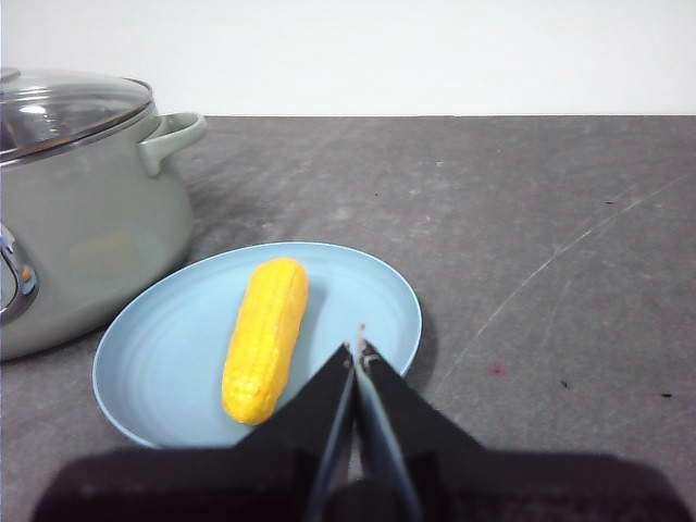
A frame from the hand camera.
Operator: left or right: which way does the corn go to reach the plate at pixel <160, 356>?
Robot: Left.
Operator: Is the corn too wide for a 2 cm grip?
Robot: Yes.
